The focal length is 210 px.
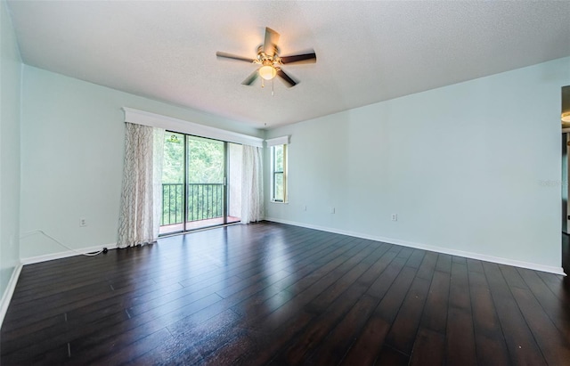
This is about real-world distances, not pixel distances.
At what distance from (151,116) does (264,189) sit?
3124 mm

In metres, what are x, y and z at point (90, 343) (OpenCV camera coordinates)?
(-1.28, 1.05, 1.36)

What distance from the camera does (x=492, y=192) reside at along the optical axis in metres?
2.81

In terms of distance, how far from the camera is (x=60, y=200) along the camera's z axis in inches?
112

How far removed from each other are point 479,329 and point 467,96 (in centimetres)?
298

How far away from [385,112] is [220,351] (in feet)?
13.1

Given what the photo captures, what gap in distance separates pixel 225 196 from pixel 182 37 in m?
3.53

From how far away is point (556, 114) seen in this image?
8.04ft

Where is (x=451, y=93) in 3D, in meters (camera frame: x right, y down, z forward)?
(2.48, -1.34, 3.07)

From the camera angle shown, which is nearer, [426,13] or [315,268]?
[426,13]

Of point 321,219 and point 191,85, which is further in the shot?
point 321,219

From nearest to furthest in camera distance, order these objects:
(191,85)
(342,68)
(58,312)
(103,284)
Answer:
1. (58,312)
2. (103,284)
3. (342,68)
4. (191,85)

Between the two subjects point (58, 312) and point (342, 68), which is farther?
point (342, 68)

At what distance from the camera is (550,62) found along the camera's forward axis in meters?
2.46

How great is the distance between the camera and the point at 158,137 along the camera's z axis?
3703 millimetres

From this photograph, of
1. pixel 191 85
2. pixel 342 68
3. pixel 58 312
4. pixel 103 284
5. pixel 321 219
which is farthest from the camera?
pixel 321 219

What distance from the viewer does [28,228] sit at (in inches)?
103

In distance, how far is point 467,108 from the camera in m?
2.97

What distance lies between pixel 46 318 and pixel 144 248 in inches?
69.3

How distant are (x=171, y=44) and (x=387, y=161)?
11.6 ft

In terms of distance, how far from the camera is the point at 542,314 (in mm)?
1684

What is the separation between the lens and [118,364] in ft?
3.92

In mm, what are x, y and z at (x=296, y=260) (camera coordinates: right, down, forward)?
(151, 1054, 2811)
